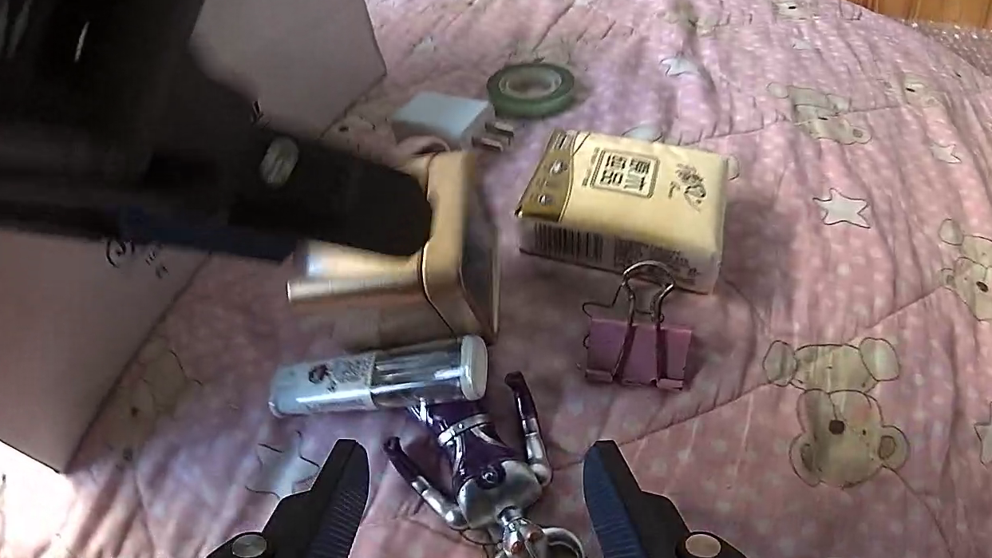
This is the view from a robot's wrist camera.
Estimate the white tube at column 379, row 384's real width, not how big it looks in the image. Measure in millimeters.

18 mm

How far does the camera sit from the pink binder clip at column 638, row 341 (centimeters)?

14.9 cm

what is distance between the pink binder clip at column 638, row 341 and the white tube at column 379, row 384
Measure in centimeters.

8.2 cm

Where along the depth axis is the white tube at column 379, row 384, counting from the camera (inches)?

5.8 in

